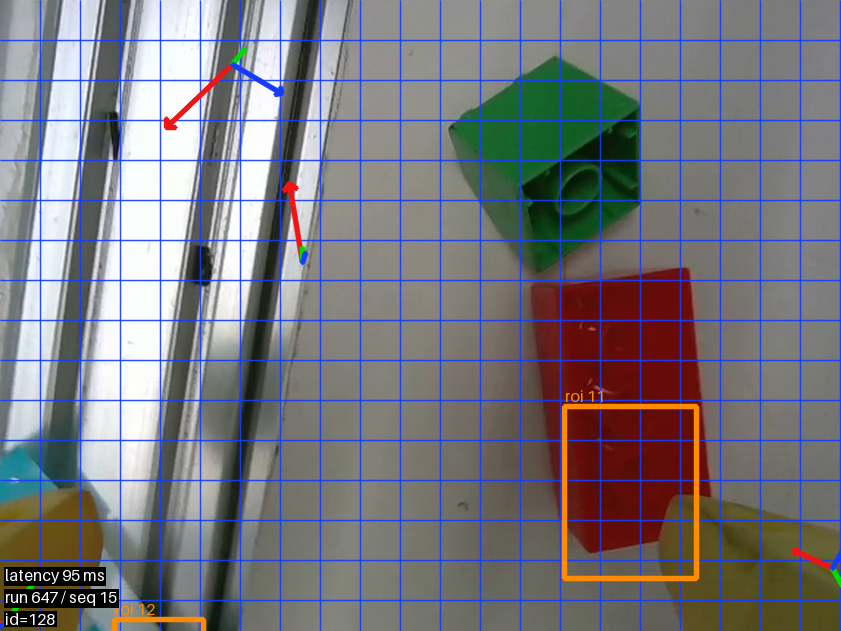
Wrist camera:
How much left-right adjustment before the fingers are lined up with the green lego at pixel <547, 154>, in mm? Approximately 34 mm right.
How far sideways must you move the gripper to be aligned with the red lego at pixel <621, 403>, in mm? From here, 56 mm right.
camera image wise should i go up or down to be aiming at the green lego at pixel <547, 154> Up, in the camera frame.
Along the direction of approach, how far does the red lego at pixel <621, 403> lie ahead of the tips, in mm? Roughly 42 mm ahead of the tips.
